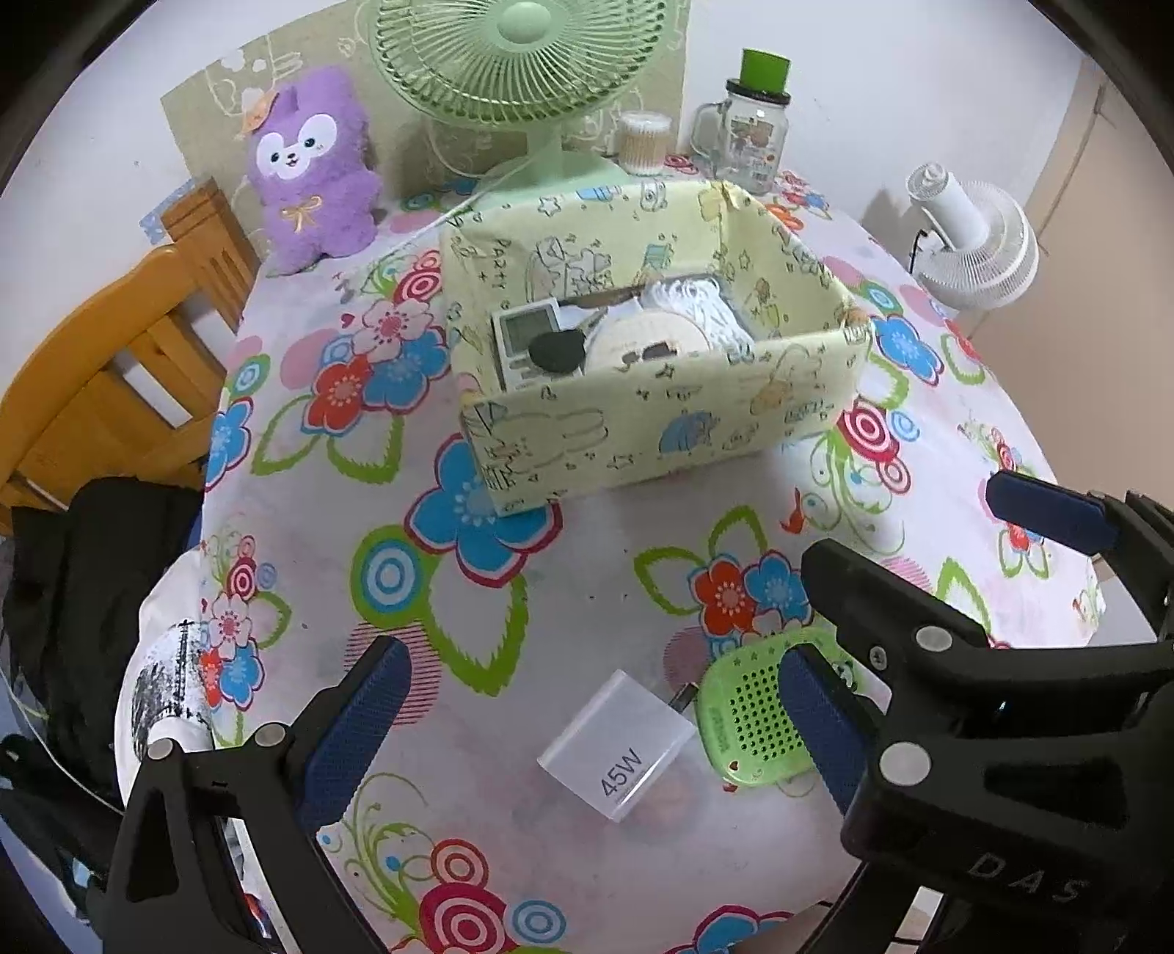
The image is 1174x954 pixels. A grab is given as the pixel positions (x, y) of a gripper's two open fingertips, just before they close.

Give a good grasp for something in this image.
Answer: [[560, 699], [671, 784]]

